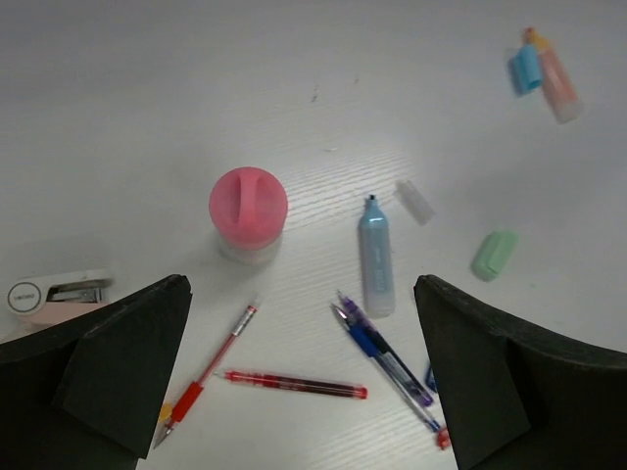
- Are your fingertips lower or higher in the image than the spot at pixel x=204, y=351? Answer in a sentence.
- In the image, the fingertips appear higher than the spot at pixel x=204, y=351.
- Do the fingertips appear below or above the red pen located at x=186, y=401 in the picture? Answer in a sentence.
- The fingertips appear above the red pen located at x=186, y=401 in the picture.
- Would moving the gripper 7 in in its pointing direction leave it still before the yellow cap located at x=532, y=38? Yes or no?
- yes
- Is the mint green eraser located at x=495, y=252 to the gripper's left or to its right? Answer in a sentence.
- The lateral correction needed for the mint green eraser located at x=495, y=252 is to the right.
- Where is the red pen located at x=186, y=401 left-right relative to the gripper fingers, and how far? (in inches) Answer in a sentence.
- Relative to the jaws, the side-to-side position of the red pen located at x=186, y=401 is 3.6 in left.
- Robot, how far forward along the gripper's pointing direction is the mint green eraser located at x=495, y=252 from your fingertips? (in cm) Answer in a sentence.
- Only counting the approach direction, the mint green eraser located at x=495, y=252 is forward of the fingertip plane by 12.1 cm.
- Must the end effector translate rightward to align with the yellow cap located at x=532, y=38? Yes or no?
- yes
